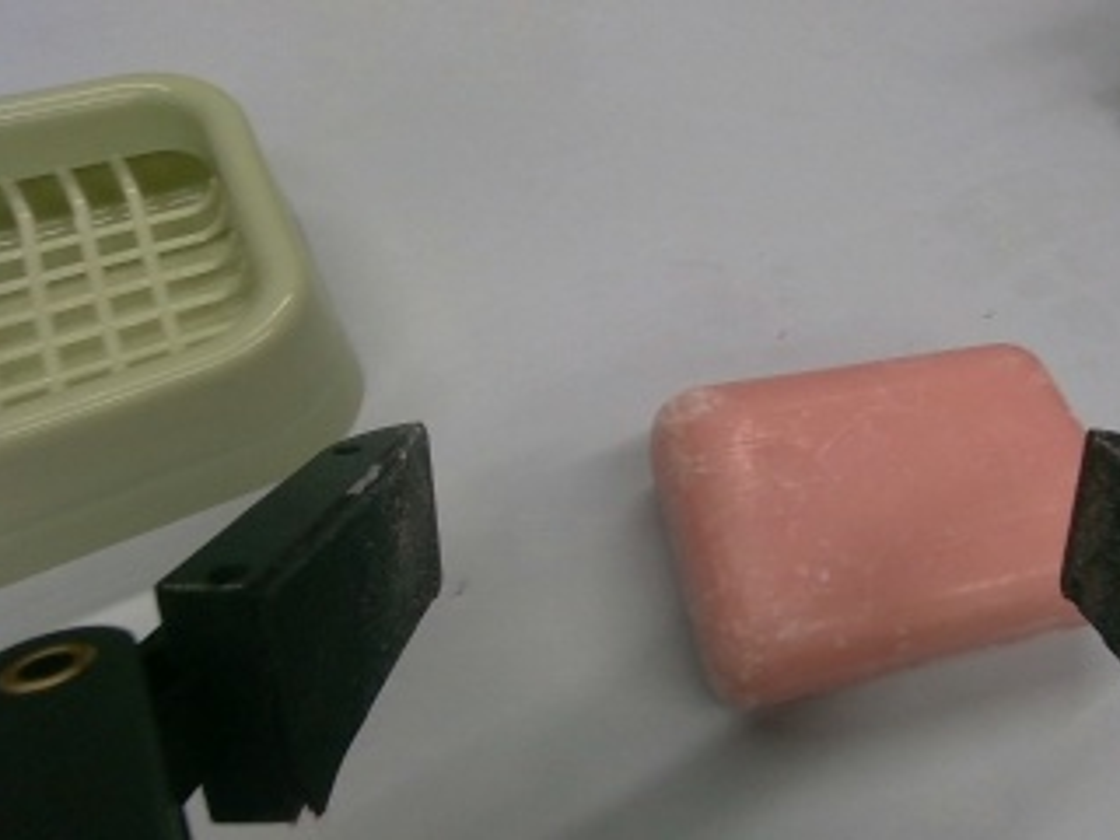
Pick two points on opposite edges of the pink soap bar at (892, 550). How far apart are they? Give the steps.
True size ~ 5.0 cm
Edges: (847, 369), (920, 661)
Size in pixels = sqrt((920 - 847)**2 + (661 - 369)**2) = 301 px
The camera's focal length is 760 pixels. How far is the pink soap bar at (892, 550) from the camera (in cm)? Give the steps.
Depth = focal length * true size / size in pixels = 760 * 5.0 / 301 = 12.6 cm
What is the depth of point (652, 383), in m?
0.165
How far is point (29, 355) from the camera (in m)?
0.136
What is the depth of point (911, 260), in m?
0.195
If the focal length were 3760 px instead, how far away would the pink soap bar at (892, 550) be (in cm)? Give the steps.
Depth = focal length * true size / size in pixels = 3760 * 5.0 / 301 = 62.5 cm
